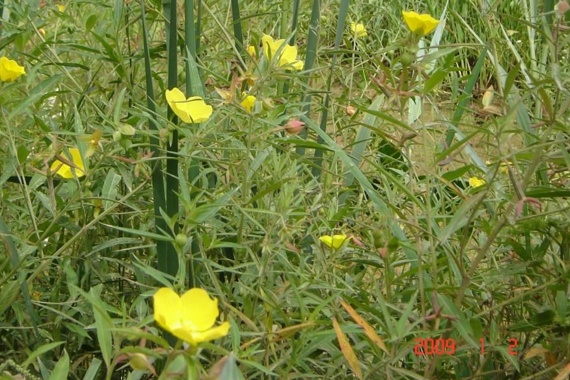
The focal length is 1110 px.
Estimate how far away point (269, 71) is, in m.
0.885
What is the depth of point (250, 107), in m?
0.907
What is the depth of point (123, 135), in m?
0.839
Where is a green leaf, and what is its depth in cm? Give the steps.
Location: (102, 325)
Opposite edges: (94, 286), (110, 366)
Size in pixels = √((110 - 94)² + (366 - 286)²) = 82 px
Real size ≈ 5.5 cm
Distance from the camera = focal length · real size / size in pixels = 1110 · 5.5 / 82 = 74.5 cm
